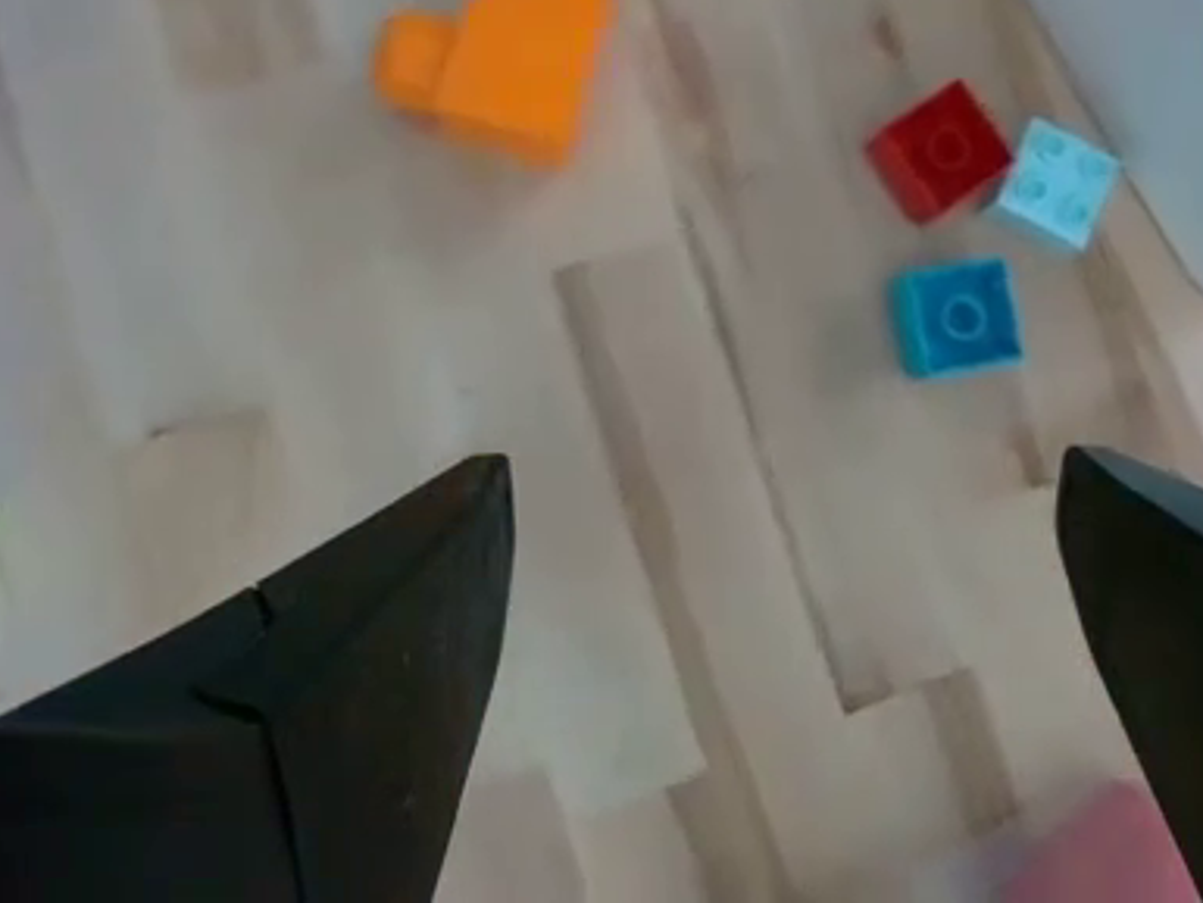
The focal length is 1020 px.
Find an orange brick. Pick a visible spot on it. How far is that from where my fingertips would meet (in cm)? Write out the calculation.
Where the fingertips would meet: at (812, 508), depth ~ 10.9 cm
Orange brick: at (501, 45), depth ~ 28.0 cm
Forward = object depth - fingertip depth = 28.0 - 10.9 = 17.1 cm
Right of the fingertips ~ -6.9 cm
Down from the fingertips ~ -9.8 cm
Straight-line distance = sqrt(forward**2 + right**2 + down**2) = sqrt(17.1**2 + (-6.9)**2 + (-9.8)**2) = 20.9 cm
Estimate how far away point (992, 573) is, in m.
0.318
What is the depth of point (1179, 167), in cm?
31.0
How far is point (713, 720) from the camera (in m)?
0.300
